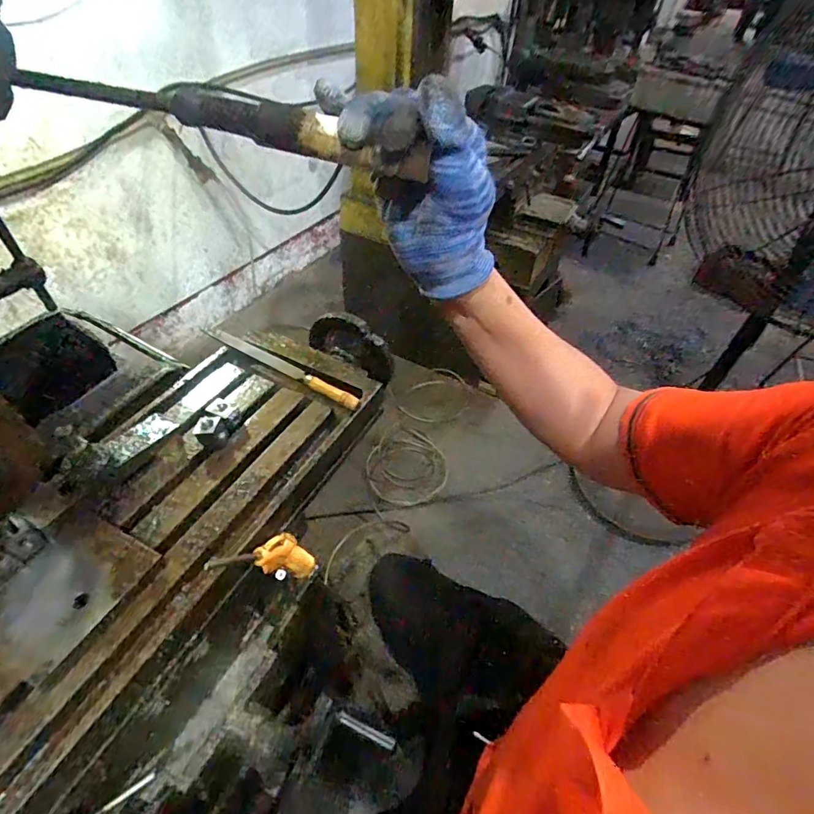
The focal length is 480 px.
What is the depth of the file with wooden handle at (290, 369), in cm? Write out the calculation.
Opposite edges: (208, 330), (359, 407)
Actual span ≈ 23.8 cm
Span in the image = √((359 − 208)² + (407 − 330)²) = 169 px
Depth = focal length × actual span ÷ span in the image = 480 × 23.8 ÷ 169 = 67.6 cm
